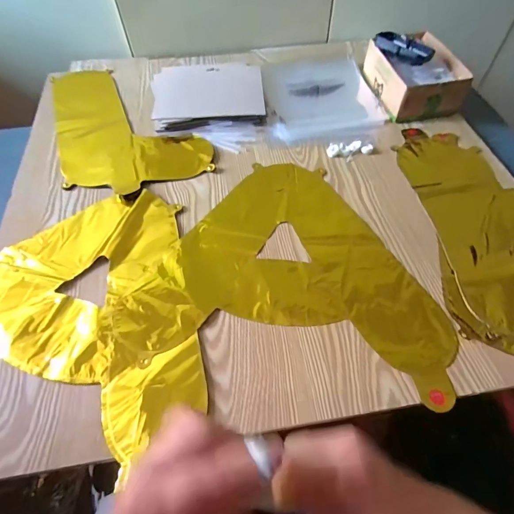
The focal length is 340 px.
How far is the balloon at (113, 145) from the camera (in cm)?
64.2
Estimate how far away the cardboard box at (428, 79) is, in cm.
66.2
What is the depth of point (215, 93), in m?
0.630
